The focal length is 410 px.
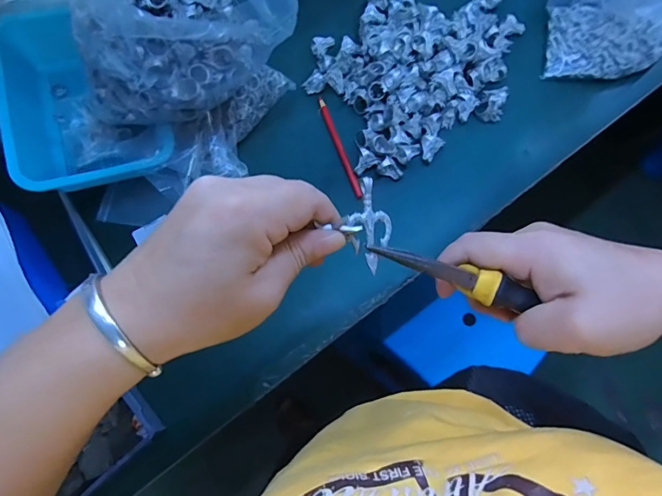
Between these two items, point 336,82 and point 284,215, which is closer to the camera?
point 284,215

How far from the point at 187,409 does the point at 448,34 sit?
626 millimetres

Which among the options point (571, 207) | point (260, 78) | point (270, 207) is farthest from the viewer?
point (571, 207)

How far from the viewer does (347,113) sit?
62.0 centimetres

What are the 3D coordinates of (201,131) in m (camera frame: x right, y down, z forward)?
(-0.174, -0.157, 0.558)

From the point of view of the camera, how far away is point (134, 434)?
48.0cm

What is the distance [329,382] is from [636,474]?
3.341 ft

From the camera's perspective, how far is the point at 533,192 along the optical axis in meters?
1.465

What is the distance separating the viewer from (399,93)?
0.590 m

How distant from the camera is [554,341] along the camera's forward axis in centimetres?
21.4

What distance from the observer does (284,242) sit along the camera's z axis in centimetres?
20.1

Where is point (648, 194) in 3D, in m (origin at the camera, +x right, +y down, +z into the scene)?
(0.959, -0.161, 1.252)

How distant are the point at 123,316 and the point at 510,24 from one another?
69.5 centimetres

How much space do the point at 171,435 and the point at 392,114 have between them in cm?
50.9

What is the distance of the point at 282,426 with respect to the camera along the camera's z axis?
1.140 metres

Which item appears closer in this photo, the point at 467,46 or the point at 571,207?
the point at 467,46

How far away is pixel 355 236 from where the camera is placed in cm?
22.3

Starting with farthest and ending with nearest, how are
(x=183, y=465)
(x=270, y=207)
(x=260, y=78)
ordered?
(x=183, y=465)
(x=260, y=78)
(x=270, y=207)

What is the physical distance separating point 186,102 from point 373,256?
0.375m

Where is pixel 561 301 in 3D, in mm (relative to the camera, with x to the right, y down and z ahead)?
(120, 28, 215)

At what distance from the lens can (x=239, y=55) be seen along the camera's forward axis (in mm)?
495

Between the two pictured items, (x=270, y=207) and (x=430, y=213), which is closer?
(x=270, y=207)

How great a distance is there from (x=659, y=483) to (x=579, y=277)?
0.096 m
